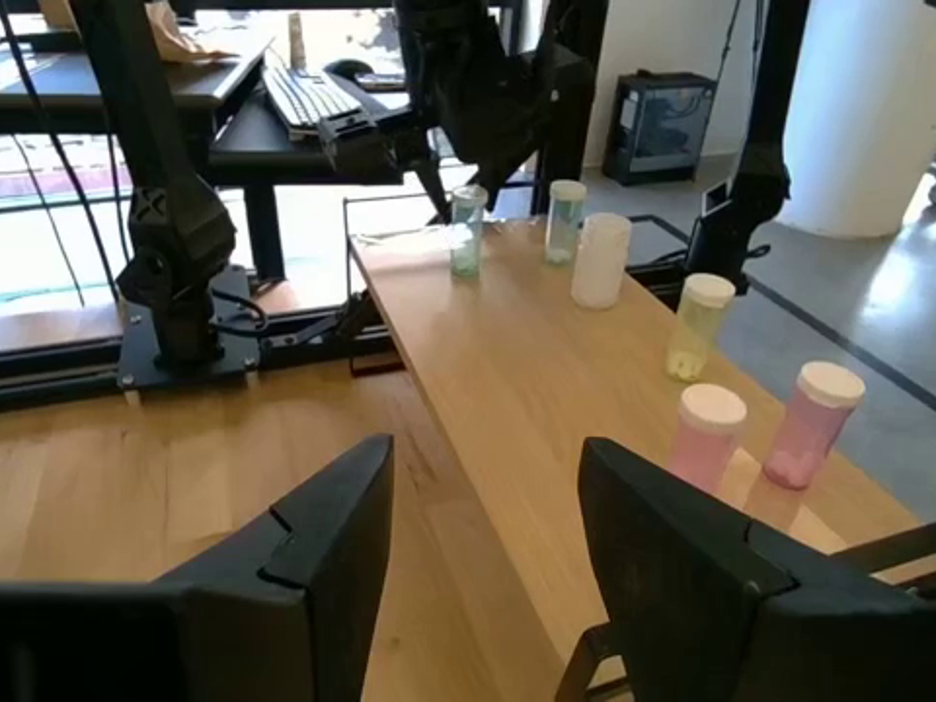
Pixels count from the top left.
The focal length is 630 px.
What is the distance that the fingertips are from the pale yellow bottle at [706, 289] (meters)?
0.286
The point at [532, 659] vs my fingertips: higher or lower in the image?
lower
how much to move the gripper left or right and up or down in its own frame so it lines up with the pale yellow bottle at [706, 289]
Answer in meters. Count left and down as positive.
(-0.142, 0.029)
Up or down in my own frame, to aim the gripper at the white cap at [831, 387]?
down
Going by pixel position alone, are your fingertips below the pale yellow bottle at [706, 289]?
yes
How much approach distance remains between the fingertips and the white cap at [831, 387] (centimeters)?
16.3
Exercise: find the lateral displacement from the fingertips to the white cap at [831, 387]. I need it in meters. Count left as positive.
-0.168
